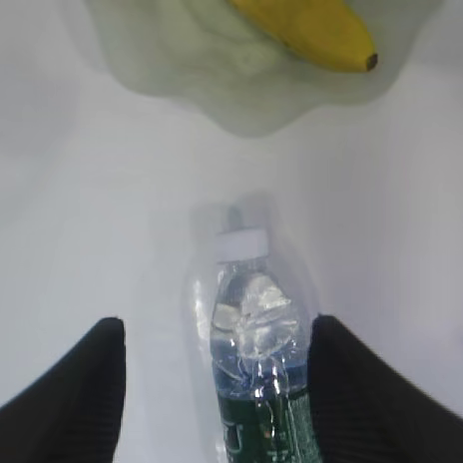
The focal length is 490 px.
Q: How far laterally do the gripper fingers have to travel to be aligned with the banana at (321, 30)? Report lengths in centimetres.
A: 5.9 centimetres to the right
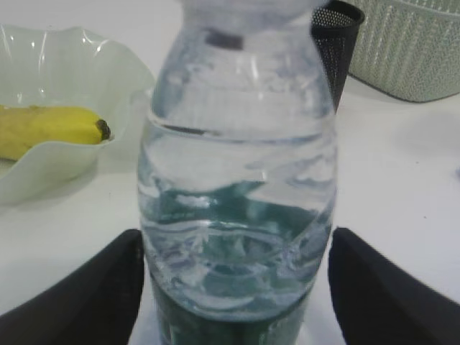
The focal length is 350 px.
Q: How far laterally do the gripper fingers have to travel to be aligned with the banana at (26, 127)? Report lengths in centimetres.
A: 13.5 centimetres to the left
